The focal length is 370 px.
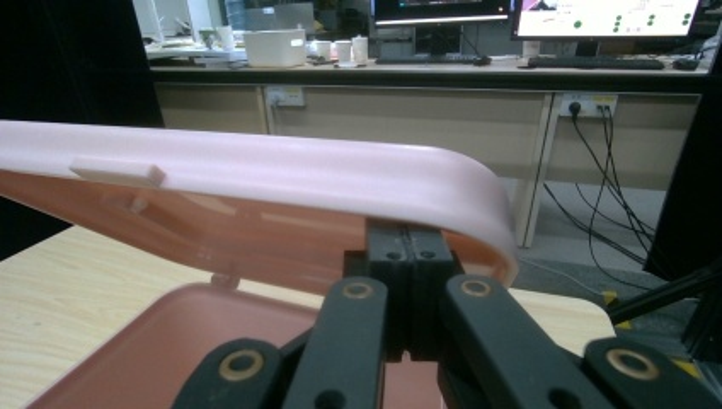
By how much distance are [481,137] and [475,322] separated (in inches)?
57.85

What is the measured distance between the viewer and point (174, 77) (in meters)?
1.237

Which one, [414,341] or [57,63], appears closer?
[414,341]

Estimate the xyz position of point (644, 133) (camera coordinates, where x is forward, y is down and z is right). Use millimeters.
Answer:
(1228, -238, 951)

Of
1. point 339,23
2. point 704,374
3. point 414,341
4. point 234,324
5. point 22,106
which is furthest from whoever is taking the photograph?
point 339,23

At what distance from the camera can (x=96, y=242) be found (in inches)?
22.67

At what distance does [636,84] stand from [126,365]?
104.5 centimetres

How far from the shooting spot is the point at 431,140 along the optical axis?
1490 mm

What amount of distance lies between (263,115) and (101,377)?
155.9cm

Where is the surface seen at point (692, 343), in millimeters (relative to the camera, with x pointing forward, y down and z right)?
(1050, 396, 947)

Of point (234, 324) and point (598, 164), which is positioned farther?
point (598, 164)

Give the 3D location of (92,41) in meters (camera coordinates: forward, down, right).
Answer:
(1.249, -0.555, -0.912)

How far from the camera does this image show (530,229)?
1.537 m

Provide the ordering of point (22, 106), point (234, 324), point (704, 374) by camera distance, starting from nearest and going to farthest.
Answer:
point (234, 324)
point (704, 374)
point (22, 106)

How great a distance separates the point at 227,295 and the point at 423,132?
1.315 meters

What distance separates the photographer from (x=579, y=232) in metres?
1.645

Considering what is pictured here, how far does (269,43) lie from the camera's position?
5.093 ft

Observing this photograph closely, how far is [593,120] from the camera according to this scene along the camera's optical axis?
49.93 inches

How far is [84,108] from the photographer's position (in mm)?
1283

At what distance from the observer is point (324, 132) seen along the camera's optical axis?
63.64 inches

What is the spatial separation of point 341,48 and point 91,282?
1.484 m

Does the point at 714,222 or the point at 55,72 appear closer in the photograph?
the point at 714,222

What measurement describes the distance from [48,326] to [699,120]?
4.462 ft
